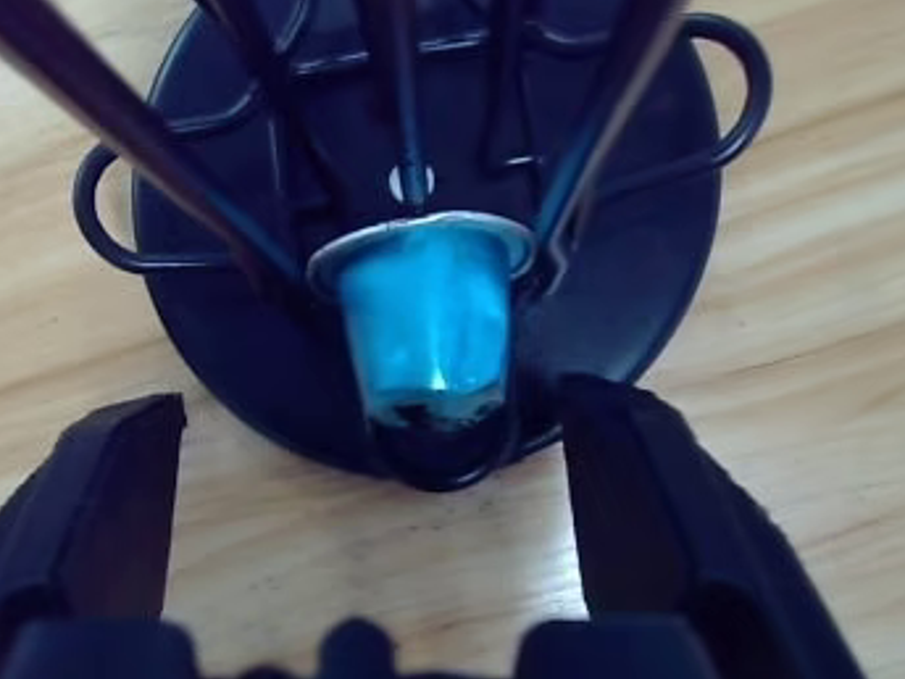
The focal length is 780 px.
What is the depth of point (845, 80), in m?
0.14
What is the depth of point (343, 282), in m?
0.12
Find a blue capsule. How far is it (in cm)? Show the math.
Location: (422, 330)
Edge pixels: (409, 428), (422, 217)
Apparent span = √((422 - 409)² + (428 - 217)²) = 211 px
Physical span ≈ 3.0 cm
Depth = focal length · physical span / apparent span = 780 · 3.0 / 211 = 11.1 cm
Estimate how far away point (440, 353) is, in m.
0.11
